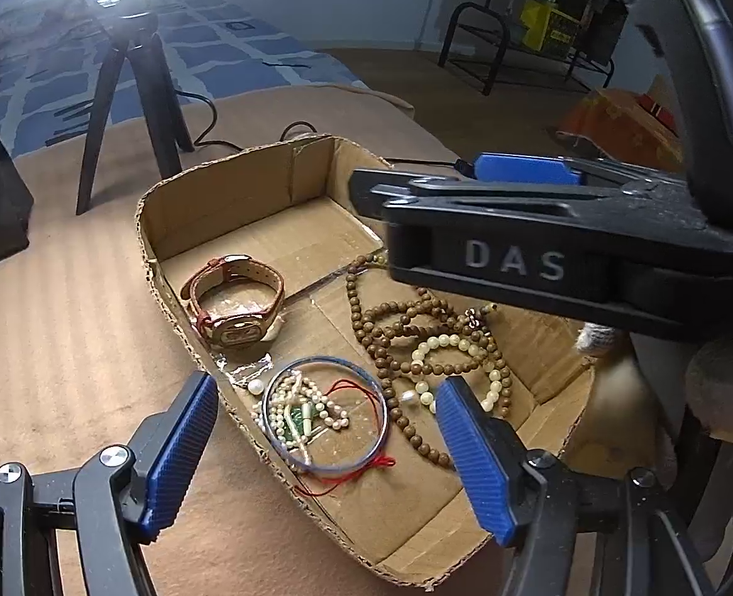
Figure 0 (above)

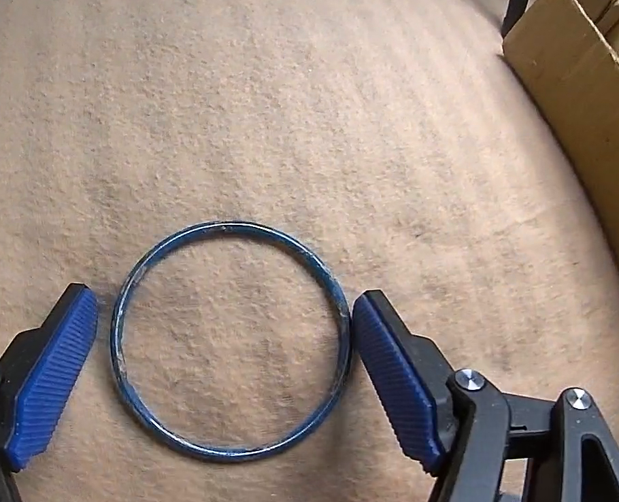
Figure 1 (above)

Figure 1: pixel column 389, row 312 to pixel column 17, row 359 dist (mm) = 89
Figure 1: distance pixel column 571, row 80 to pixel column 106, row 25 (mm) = 222
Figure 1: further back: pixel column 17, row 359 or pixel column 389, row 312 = pixel column 389, row 312
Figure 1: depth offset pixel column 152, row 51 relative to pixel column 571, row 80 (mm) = -34
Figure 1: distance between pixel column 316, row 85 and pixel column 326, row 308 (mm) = 86
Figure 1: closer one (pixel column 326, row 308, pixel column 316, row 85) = pixel column 326, row 308
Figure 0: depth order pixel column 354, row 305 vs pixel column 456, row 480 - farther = pixel column 354, row 305
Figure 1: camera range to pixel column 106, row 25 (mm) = 135
